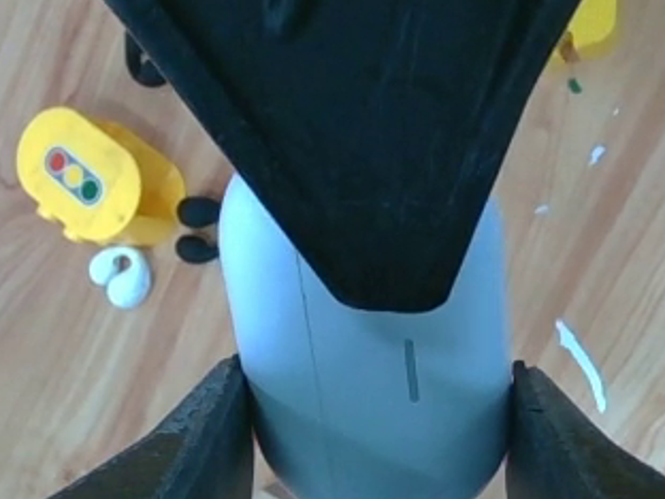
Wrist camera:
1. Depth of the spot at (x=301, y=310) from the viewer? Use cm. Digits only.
12.1
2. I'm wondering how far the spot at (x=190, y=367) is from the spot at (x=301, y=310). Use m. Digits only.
0.258
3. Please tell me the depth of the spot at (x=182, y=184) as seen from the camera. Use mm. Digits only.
376
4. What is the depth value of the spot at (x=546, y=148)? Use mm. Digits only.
317
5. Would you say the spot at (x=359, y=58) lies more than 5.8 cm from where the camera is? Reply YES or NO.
YES.
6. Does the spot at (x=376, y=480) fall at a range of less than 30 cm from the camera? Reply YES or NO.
YES.
